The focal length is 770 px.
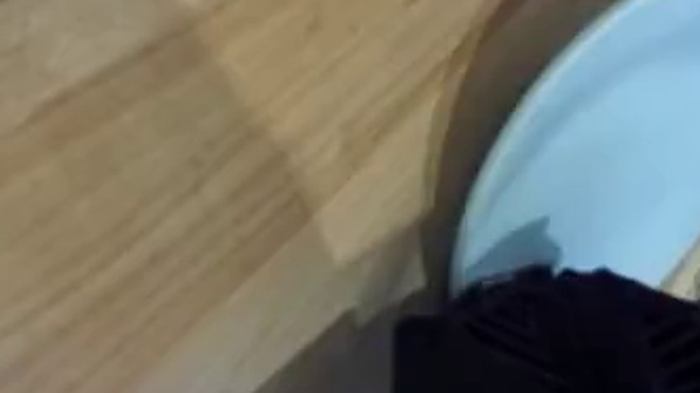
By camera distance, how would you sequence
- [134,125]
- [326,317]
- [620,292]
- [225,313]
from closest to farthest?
1. [134,125]
2. [225,313]
3. [326,317]
4. [620,292]

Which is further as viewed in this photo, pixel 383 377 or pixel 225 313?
pixel 383 377

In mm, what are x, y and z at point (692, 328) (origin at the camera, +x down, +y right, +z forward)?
(28, 73, 162)

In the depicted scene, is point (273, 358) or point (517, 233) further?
point (517, 233)

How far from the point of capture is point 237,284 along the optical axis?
0.427 feet

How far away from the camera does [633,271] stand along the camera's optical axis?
8.19 inches

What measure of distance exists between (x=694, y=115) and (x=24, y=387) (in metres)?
0.166

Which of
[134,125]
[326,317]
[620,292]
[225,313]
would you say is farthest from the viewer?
[620,292]

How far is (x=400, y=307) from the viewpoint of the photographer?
6.68 inches

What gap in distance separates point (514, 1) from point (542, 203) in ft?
0.156

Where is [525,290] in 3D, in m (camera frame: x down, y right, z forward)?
(0.021, 0.040, 0.172)

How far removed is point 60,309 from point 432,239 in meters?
0.080

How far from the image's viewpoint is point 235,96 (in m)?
0.120

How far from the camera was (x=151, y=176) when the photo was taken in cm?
11.2

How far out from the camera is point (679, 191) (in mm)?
204

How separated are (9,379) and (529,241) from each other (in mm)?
122

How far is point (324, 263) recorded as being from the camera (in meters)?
0.147

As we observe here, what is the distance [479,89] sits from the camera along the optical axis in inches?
6.83

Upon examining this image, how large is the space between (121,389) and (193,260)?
0.87 inches

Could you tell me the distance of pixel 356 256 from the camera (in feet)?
0.506

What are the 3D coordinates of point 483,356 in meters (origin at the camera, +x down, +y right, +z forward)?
(0.032, 0.027, 0.153)

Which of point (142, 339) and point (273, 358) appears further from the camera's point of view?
point (273, 358)

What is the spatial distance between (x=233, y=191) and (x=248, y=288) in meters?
0.019
